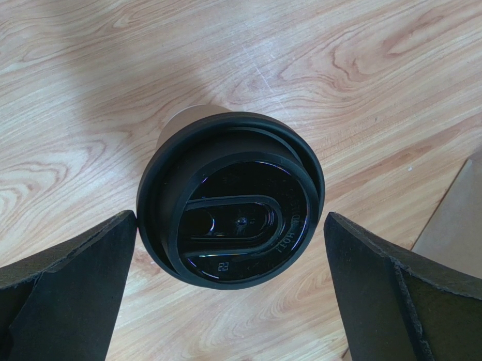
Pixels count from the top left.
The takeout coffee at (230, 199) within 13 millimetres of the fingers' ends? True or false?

false

